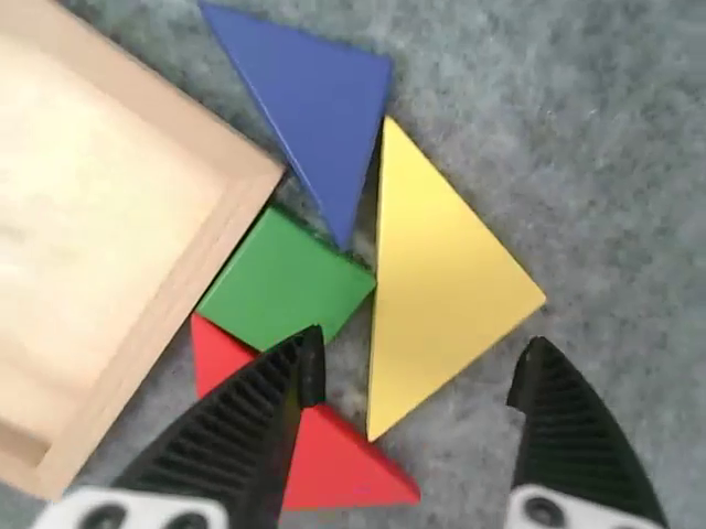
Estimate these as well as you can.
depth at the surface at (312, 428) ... 16.0 centimeters
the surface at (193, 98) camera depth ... 13.5 centimeters
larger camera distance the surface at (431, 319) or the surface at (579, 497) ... the surface at (431, 319)
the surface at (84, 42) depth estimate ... 12.2 centimeters
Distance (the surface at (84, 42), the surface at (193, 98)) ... 2.8 centimeters
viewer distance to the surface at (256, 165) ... 13.4 centimeters
